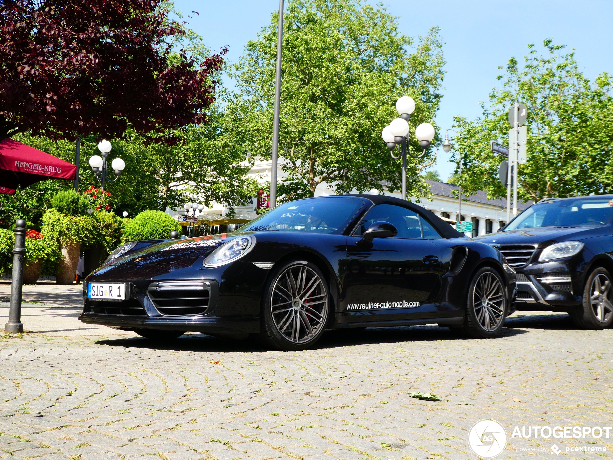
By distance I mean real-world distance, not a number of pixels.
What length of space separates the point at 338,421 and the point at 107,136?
6.82 m

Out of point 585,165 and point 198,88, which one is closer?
point 198,88

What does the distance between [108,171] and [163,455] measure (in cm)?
4112

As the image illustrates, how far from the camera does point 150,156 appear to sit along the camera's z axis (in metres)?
41.6

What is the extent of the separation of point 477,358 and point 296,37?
101 feet

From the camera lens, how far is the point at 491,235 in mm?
8734

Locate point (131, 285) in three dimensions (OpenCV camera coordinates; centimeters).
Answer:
(-133, 42, 480)

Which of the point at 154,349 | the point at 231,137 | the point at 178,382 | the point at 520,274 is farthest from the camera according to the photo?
the point at 231,137

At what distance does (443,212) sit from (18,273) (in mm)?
63514

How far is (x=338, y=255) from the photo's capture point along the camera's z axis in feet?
17.5

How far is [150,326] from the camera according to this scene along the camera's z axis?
4668 millimetres

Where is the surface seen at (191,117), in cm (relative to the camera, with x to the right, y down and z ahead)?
(-160, -156, 882)

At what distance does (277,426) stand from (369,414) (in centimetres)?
54

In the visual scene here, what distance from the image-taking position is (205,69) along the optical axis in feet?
29.5

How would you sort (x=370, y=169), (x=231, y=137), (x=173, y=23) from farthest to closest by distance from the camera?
1. (x=231, y=137)
2. (x=370, y=169)
3. (x=173, y=23)

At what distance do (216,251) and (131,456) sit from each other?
8.45 feet

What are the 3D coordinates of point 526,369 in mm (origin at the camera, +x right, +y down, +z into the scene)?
(1631, 1033, 4680)

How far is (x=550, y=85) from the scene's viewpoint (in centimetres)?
2588

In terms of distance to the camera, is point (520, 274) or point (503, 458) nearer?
point (503, 458)

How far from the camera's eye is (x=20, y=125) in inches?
318

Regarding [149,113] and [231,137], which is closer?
[149,113]

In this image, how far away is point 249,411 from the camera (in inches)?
122

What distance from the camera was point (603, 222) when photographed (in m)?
8.48
